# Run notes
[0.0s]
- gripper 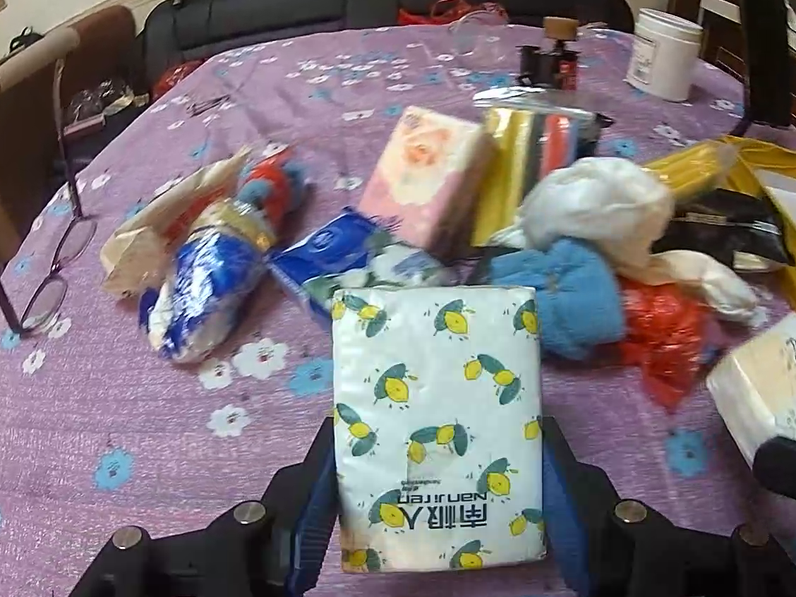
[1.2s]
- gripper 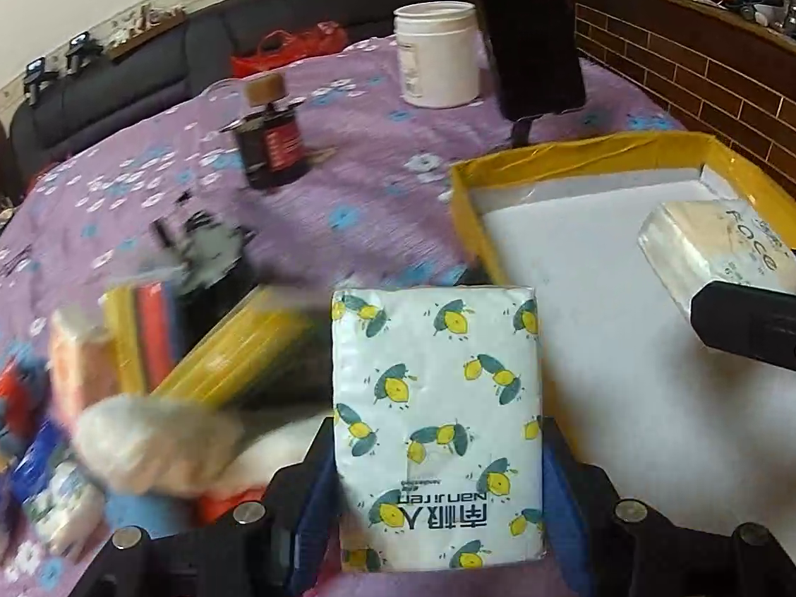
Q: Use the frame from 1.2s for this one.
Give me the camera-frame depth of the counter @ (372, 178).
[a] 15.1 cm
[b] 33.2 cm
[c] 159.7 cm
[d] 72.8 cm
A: b
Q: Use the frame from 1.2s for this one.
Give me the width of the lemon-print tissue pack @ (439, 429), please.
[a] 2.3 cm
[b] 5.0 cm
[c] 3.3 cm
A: b
